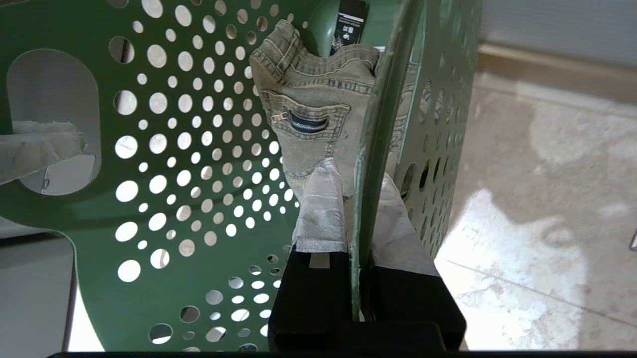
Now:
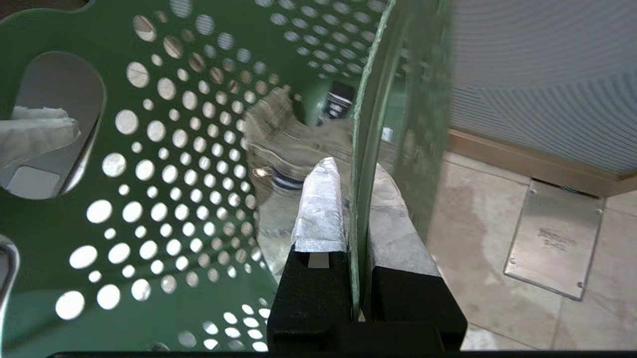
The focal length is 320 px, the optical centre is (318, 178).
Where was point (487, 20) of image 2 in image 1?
out of view
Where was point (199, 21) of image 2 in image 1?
out of view
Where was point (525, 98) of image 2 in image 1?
out of view
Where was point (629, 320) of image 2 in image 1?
out of view
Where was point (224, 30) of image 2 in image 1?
out of view
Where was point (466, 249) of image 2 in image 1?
[569, 210]
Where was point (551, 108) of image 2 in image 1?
out of view
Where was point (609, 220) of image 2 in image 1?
out of view
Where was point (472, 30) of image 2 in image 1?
out of view
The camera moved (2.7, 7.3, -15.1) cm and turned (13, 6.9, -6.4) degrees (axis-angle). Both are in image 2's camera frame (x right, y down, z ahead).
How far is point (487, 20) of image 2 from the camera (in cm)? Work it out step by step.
Match in image 1: out of view, so can't triangulate
Estimated depth ≈ 36.9 cm
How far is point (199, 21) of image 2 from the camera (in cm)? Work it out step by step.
Match in image 1: out of view, so can't triangulate
Estimated depth ≈ 29.2 cm
